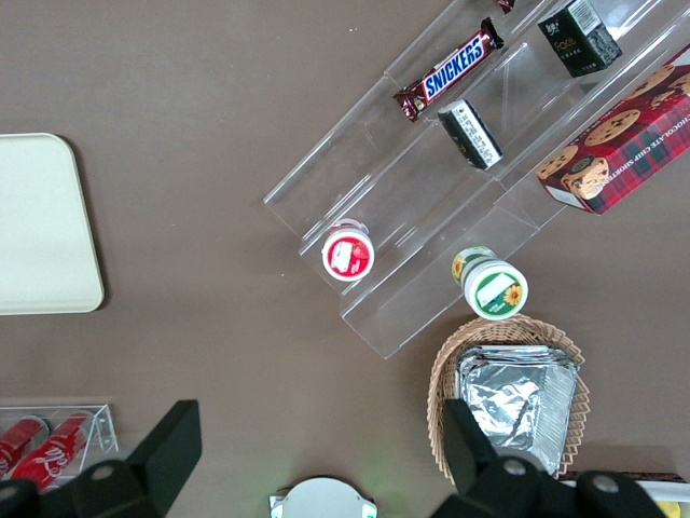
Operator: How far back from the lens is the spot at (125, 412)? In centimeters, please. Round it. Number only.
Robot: 69
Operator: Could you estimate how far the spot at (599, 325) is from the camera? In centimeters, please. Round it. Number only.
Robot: 64
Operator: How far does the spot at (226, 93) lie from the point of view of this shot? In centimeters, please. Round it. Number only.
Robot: 55
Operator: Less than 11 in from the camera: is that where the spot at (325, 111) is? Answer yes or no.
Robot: No
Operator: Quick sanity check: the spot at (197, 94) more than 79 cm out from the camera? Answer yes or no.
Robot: No
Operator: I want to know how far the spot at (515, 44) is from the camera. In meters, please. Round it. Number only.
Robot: 0.50
